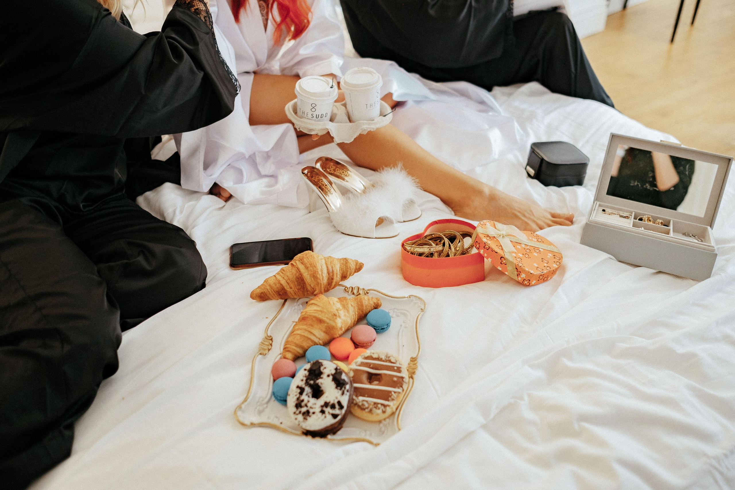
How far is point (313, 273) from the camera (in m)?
1.210
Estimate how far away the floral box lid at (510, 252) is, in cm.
128.2
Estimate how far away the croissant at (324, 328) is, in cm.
114.7
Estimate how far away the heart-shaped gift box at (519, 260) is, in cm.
128.2
